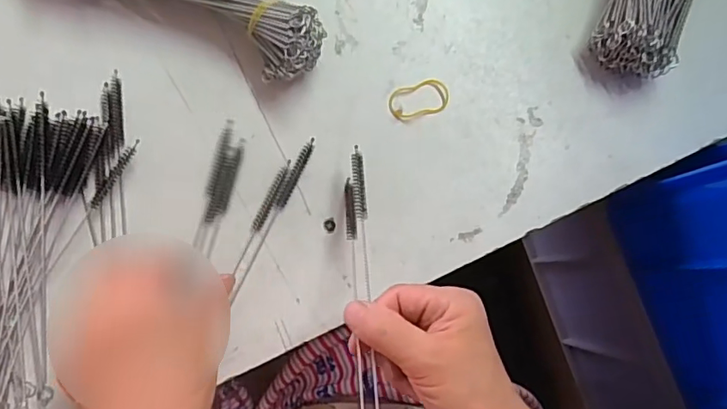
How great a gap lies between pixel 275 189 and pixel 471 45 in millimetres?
181

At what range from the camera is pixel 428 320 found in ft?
0.975

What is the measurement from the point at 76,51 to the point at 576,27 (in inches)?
14.47

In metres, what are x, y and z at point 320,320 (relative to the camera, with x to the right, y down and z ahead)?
(-0.030, 0.080, 0.365)

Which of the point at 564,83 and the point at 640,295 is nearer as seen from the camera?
the point at 564,83

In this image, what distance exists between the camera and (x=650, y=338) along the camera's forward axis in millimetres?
468

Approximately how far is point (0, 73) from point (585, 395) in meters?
0.720

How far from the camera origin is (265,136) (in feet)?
1.229

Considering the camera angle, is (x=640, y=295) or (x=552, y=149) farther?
(x=640, y=295)

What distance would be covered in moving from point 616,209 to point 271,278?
293mm

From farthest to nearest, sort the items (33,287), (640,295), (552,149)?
1. (640,295)
2. (552,149)
3. (33,287)

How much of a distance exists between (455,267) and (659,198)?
166 mm

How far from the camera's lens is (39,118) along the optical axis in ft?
1.173

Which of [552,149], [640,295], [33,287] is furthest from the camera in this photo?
[640,295]

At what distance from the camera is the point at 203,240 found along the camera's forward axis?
0.364 m

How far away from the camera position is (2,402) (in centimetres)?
33.8

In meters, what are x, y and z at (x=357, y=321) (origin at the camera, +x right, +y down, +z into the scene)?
(-0.004, 0.065, 0.291)

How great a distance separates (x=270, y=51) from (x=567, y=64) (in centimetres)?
22.4

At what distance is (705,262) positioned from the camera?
378 millimetres

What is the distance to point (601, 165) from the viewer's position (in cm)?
39.5

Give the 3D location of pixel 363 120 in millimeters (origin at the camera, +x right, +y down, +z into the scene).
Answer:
(0, -61, 383)

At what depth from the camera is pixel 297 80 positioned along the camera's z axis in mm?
384
